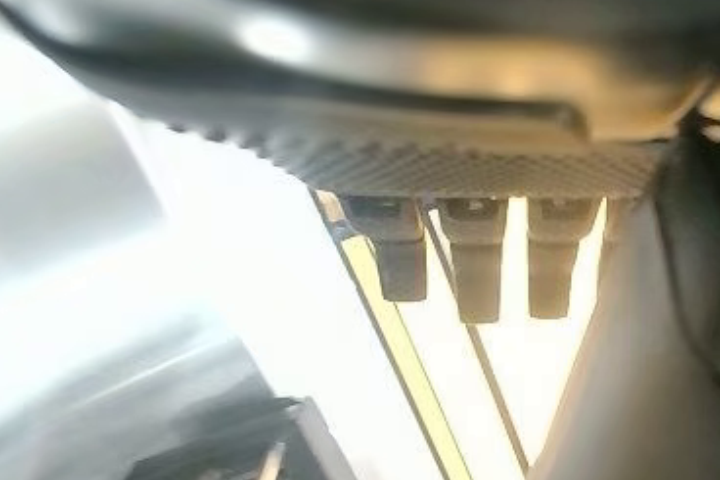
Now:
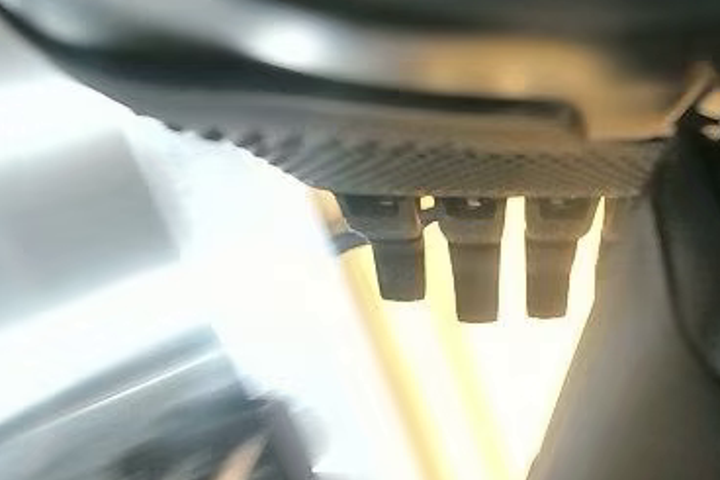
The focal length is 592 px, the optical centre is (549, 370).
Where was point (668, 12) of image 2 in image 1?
on the gripper
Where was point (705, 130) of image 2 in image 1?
on the gripper
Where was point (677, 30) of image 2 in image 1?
on the gripper
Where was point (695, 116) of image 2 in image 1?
on the gripper
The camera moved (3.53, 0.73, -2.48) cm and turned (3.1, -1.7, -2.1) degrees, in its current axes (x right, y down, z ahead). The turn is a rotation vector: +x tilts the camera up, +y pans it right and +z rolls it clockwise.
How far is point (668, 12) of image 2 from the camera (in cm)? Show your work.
Match in image 1: it moves with the camera, so can't triangulate
Depth ≈ 4.5 cm
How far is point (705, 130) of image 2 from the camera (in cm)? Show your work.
Match in image 1: it moves with the camera, so can't triangulate
Depth ≈ 5.4 cm
